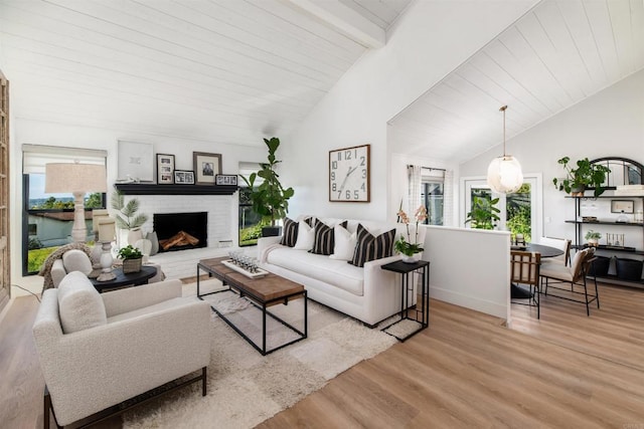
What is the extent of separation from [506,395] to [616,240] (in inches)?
182

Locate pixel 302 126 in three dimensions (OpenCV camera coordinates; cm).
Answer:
(-36, -164, 549)

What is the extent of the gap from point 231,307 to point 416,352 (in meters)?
2.06

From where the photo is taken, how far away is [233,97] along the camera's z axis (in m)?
4.41

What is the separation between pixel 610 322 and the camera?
321cm

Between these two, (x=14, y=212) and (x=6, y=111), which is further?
(x=14, y=212)

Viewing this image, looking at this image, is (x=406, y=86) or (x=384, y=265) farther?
(x=406, y=86)

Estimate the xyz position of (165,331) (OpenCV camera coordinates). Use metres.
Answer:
(-0.95, 0.71, 1.79)

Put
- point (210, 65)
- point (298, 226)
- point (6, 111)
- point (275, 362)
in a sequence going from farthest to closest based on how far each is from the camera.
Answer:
point (298, 226), point (210, 65), point (6, 111), point (275, 362)

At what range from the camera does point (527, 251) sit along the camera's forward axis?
3.56 m

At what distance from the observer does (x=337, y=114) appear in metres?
4.77

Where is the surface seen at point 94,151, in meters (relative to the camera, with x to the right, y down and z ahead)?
(-3.28, -0.91, 4.27)

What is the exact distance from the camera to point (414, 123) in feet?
13.7

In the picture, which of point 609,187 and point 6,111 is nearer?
point 6,111

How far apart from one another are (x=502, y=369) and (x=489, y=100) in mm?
3507

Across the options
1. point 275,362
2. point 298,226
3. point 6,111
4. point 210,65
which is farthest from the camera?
point 298,226

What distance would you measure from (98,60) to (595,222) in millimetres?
7278

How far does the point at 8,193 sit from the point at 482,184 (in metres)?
7.24

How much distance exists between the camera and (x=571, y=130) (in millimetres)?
5160

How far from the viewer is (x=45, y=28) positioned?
2797 millimetres

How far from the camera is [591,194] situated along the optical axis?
4.95 m

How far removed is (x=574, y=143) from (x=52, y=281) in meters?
7.35

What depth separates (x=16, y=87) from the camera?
11.0ft
